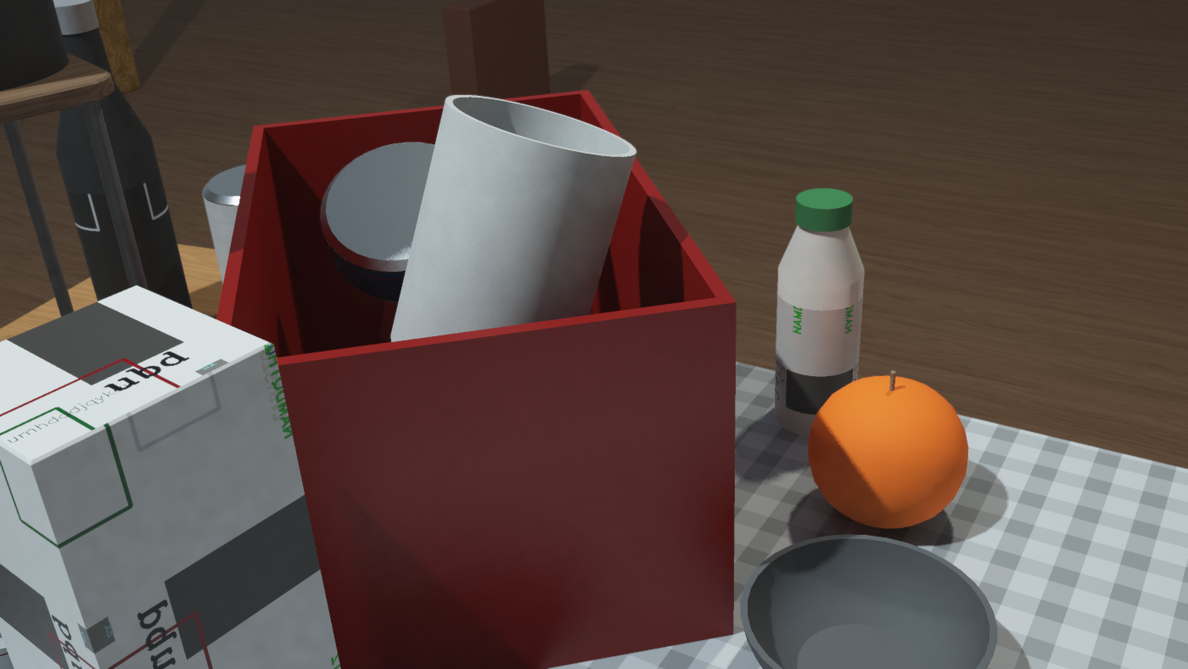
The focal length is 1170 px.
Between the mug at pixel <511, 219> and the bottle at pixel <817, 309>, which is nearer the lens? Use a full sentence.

Looking at the bottle at pixel <817, 309> and the mug at pixel <511, 219>, the camera sits closer to the mug.

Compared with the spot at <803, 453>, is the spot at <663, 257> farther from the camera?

No.

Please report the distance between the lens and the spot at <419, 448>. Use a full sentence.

The camera sees the spot at <419, 448> at a depth of 454 millimetres.

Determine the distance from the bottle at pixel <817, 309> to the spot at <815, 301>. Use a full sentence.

The segment joining the bottle at pixel <817, 309> and the spot at <815, 301> has a length of 5 millimetres.

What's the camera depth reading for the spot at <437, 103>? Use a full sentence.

The spot at <437, 103> lies at roughly 3498 millimetres from the camera.

